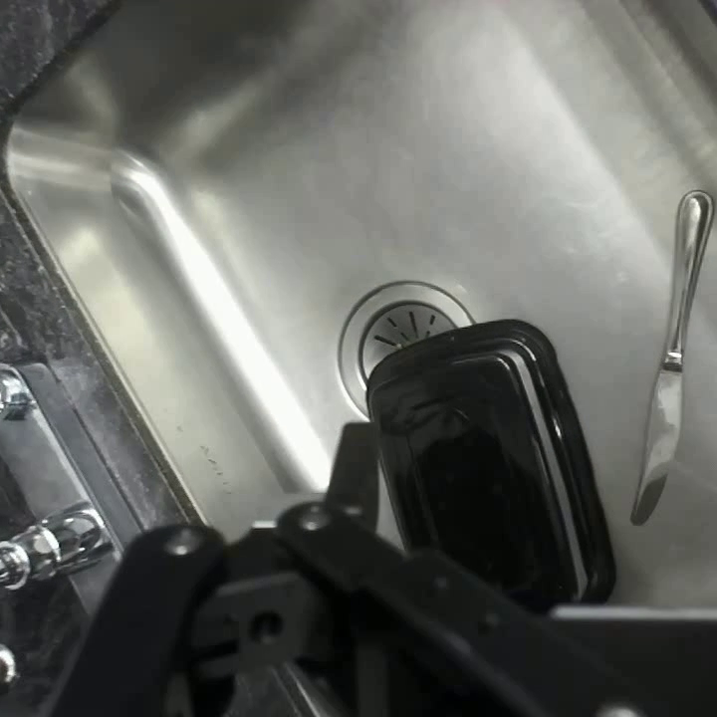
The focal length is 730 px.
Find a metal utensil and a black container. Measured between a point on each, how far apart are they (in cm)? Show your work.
Metal utensil: at (696, 210), depth: about 47.3 cm
Black container: at (483, 449), depth: about 50.6 cm
Difference across the image: about 20.9 cm
Depth difference = 50.6 - 47.3 = 3.3 cm
Straight-line distance = sqrt(difference across the image^2 + depth difference^2) = sqrt(20.9^2 + 3.3^2) = 21.2 cm
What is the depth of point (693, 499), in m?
0.499
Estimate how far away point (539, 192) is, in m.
0.508
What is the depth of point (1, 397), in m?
0.480
